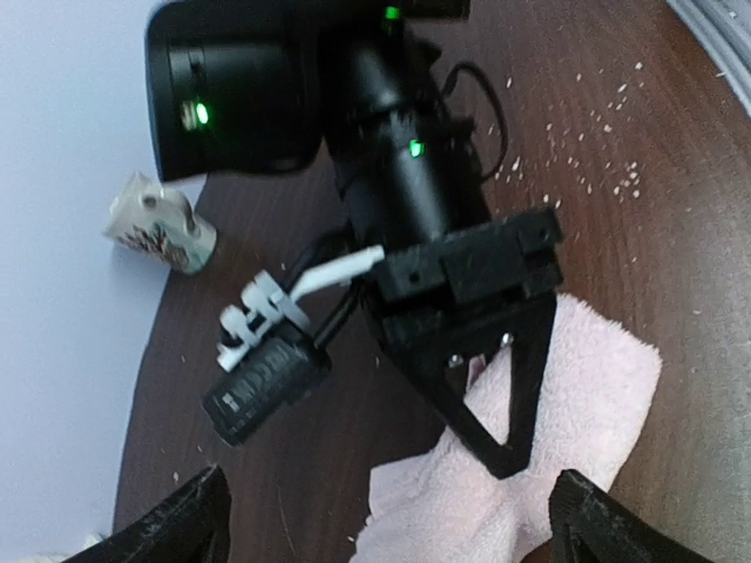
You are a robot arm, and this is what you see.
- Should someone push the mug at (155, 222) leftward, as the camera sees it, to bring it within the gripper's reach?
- no
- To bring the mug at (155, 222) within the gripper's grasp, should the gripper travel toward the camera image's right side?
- no
